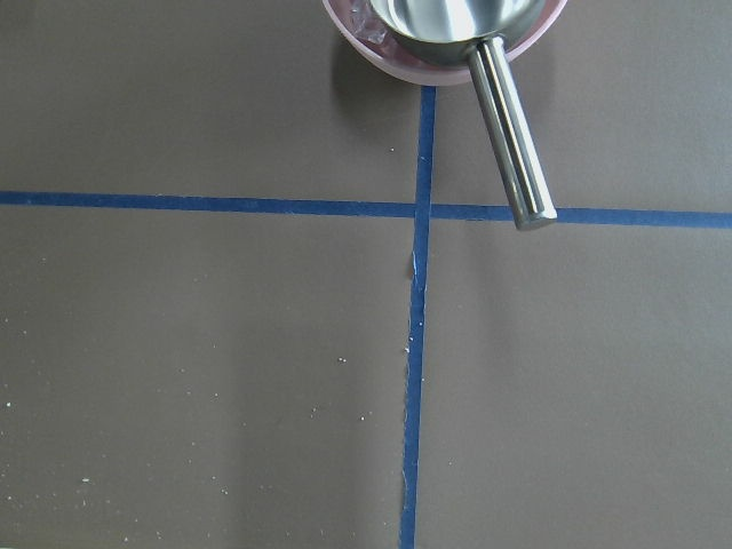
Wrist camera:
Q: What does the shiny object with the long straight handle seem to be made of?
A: Polished metal, likely stainless steel
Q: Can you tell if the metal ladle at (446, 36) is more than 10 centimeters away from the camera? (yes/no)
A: Yes
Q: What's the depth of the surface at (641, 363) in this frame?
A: About 34.6 centimeters
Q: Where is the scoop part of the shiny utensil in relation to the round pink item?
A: In or on top of it
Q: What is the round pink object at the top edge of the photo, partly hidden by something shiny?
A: It looks like a pink bowl or similar round container.
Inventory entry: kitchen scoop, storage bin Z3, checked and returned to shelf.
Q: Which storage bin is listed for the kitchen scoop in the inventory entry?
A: The kitchen scoop is listed in storage bin Z3.
